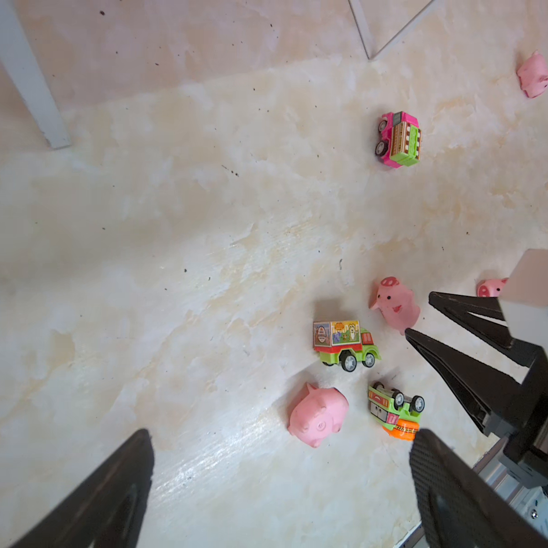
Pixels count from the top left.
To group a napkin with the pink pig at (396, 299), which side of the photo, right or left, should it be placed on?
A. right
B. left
A
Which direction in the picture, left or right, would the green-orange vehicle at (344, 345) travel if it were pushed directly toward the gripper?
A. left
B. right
A
